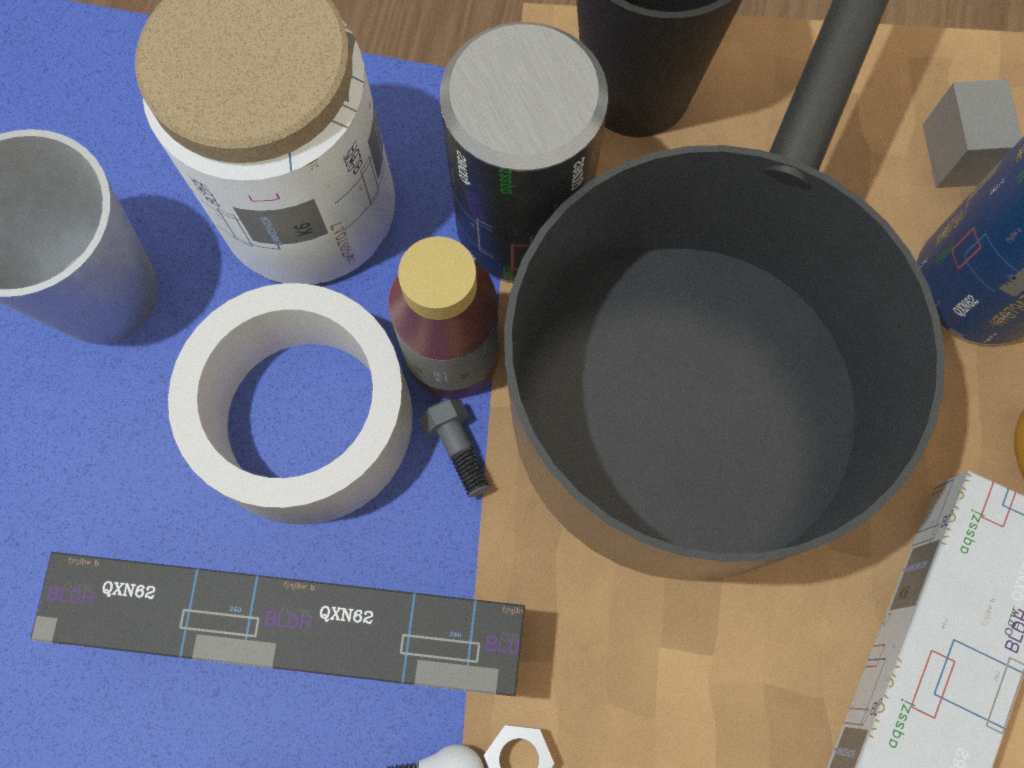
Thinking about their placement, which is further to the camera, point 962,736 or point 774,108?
point 774,108

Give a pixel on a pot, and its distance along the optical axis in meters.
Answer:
(725,345), 0.488 meters

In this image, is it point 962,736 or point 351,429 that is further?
point 351,429

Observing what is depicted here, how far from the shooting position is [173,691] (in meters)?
0.45

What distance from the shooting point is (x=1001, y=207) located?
0.41m

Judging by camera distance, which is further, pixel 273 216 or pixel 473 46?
pixel 273 216

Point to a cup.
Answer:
(59, 232)

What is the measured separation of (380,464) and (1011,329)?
294mm

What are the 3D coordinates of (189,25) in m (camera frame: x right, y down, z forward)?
(-0.124, -0.138, 0.390)

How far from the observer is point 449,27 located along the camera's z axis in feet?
4.34

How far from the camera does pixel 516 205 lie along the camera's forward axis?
41.7cm

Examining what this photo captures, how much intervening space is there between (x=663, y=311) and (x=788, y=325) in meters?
0.06

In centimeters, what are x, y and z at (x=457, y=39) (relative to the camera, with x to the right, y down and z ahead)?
(-7.1, -44.7, 131.7)

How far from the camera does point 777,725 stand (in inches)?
17.41

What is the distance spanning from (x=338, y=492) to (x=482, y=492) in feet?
0.23

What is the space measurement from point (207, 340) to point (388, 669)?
0.16 meters

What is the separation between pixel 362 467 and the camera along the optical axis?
16.85 inches

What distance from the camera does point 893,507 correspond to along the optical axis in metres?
0.47

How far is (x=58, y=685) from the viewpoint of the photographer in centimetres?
45.0
